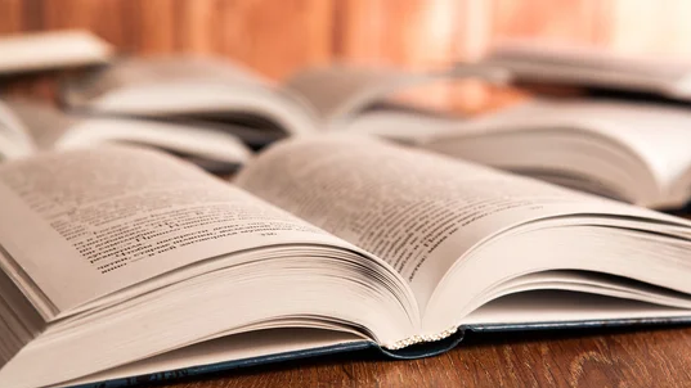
**From this vantage point, how far off is the open book in background @ [236, 94] (mm)?**
856

